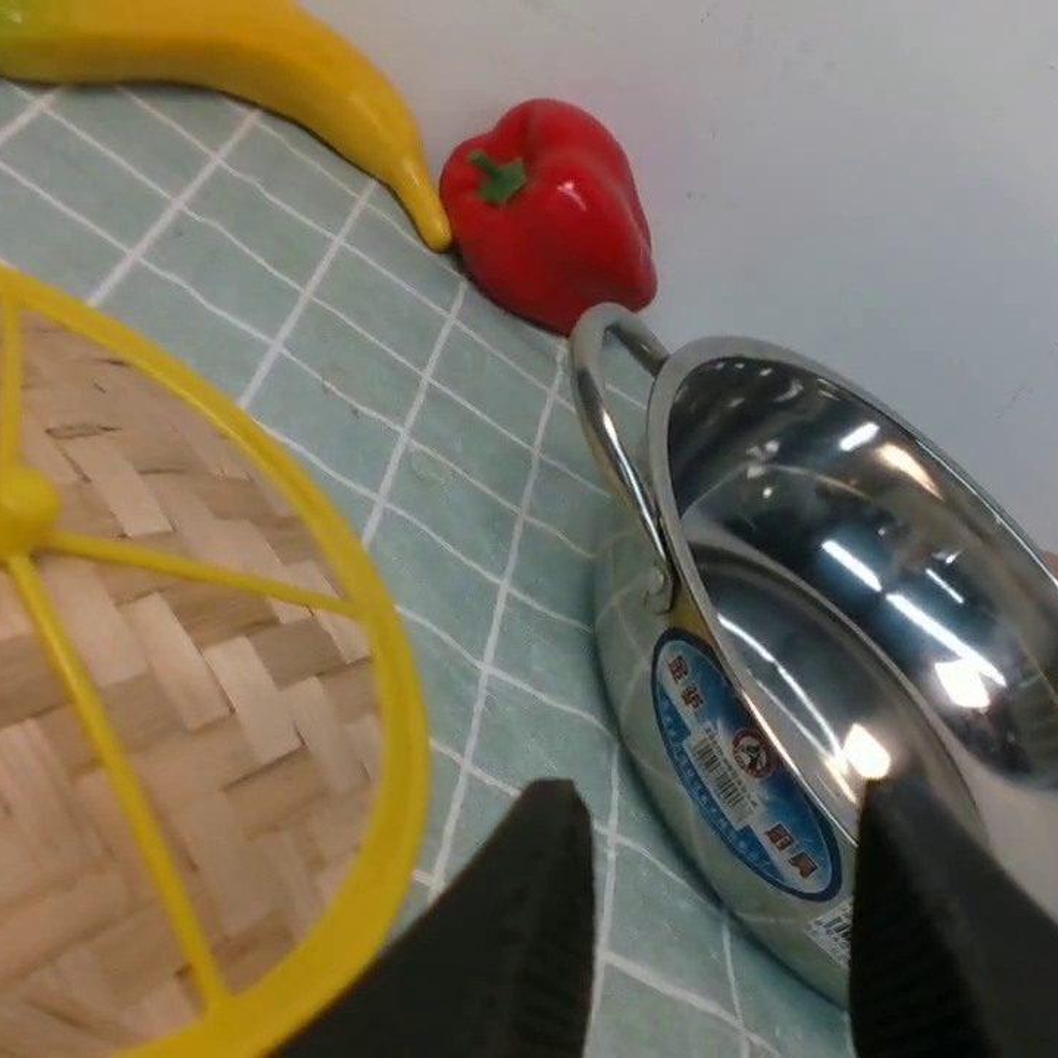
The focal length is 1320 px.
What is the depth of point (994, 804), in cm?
52.2
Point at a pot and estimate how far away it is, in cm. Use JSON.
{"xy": [851, 641], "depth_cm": 53.0}
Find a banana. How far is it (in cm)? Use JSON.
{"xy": [250, 49], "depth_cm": 46.6}
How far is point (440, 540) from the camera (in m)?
0.41
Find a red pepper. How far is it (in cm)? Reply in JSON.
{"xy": [538, 193], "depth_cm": 49.5}
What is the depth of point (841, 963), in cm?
36.0
